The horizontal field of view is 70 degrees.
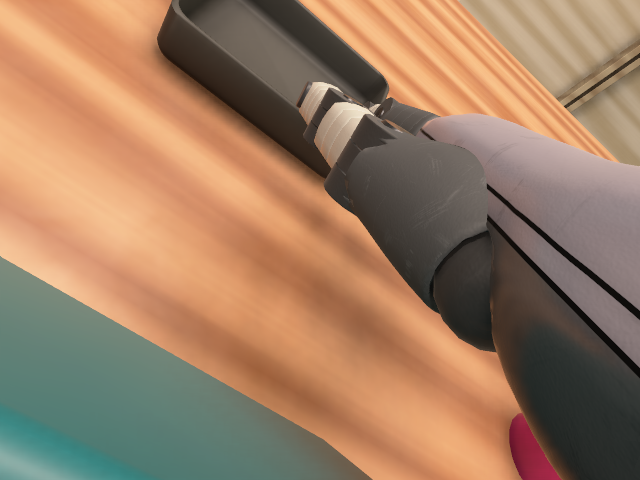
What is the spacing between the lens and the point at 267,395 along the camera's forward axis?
0.590 ft

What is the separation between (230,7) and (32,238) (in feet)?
0.62

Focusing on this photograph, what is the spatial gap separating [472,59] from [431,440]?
414mm

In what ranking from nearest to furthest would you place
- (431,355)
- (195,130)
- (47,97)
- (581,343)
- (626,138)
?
(581,343) < (47,97) < (195,130) < (431,355) < (626,138)

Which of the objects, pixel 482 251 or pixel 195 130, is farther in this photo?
pixel 195 130

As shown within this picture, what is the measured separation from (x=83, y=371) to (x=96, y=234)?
0.14 m

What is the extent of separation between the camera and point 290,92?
0.27 metres

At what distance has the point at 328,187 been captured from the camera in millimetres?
114

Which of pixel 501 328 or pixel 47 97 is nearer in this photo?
pixel 501 328

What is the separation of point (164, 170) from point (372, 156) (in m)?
0.13

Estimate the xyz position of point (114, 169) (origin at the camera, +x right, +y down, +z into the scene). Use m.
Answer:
(-0.084, -0.029, 0.187)

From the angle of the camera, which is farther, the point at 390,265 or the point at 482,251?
the point at 390,265

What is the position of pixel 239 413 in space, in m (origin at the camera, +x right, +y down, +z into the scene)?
(-0.013, 0.029, 0.075)

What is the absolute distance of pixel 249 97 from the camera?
0.757 ft

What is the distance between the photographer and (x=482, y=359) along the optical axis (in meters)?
0.27

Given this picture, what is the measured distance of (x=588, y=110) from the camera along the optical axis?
1.10 m

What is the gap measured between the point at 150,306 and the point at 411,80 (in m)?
0.30

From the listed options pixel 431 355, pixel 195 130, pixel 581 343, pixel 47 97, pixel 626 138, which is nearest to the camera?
pixel 581 343

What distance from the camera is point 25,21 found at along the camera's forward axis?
19.5cm

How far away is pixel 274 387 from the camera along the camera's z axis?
7.21 inches

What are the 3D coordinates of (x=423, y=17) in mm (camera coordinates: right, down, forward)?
(105, -226, 465)

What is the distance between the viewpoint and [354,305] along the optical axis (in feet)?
0.75

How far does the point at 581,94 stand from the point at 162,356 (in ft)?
4.00
